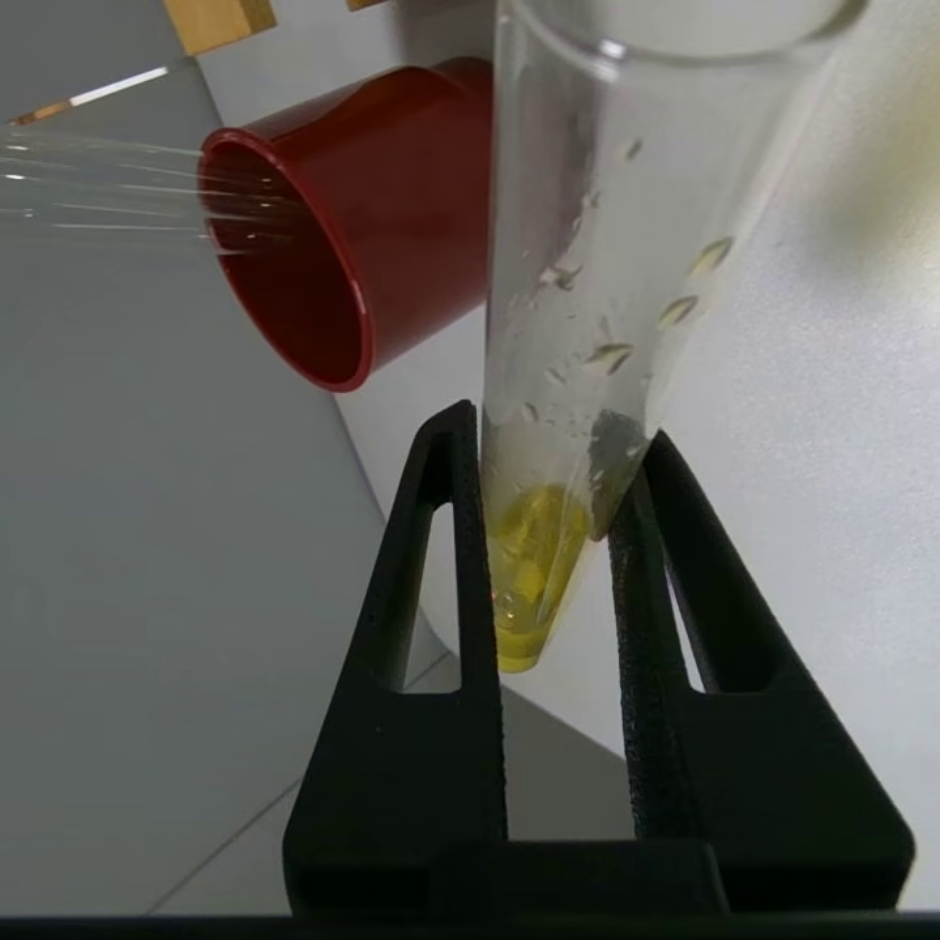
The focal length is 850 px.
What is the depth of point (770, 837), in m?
0.067
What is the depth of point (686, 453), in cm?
30.1
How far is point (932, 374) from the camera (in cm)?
21.6
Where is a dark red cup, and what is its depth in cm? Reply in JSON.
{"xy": [367, 161], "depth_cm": 22.3}
